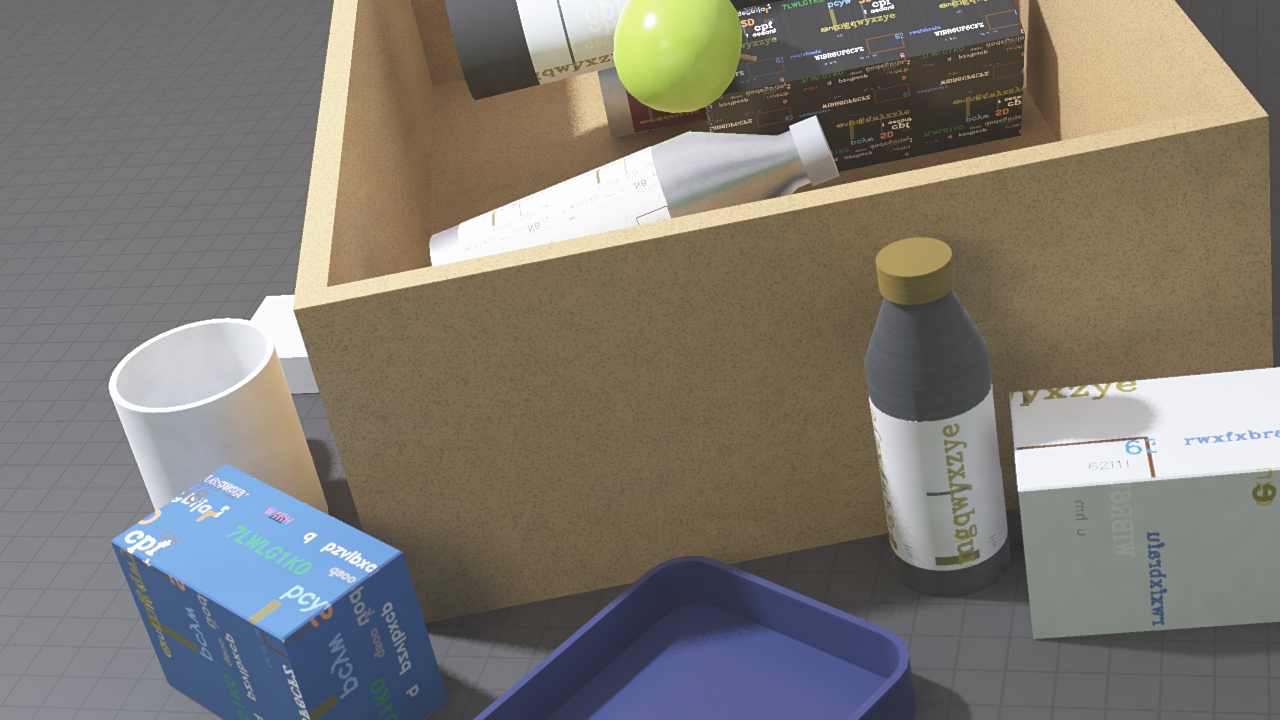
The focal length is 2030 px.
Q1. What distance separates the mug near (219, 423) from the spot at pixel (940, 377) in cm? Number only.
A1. 33.3

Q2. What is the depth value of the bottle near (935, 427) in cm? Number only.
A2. 81.3

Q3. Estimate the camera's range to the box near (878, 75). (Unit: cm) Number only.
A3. 112.9

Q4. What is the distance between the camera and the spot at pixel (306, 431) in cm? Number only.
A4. 106.5

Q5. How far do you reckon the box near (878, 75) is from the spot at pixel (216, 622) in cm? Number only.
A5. 50.6

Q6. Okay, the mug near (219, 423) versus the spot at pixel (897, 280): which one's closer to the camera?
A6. spot at pixel (897, 280)

